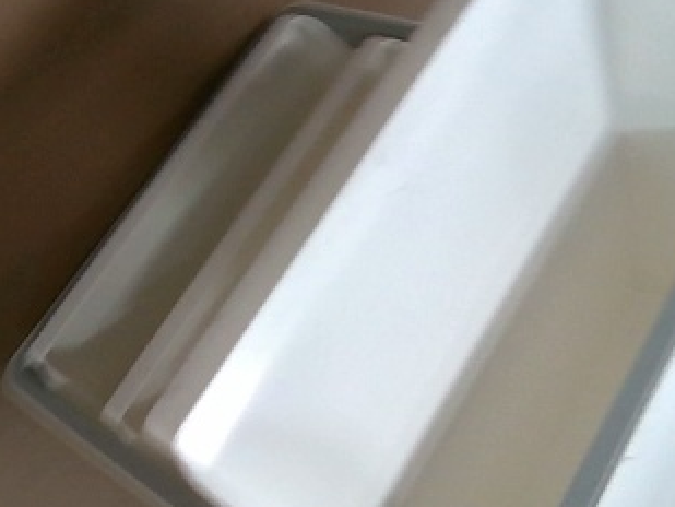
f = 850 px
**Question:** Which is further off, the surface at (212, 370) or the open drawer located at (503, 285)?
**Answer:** open drawer located at (503, 285)

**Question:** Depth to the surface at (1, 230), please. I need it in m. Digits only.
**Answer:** 0.407

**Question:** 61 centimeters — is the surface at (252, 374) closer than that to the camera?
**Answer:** yes

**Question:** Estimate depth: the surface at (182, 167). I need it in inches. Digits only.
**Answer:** 18.4

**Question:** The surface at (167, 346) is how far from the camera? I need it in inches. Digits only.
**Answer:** 16.0

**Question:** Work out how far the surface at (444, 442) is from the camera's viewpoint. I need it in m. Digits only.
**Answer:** 0.385

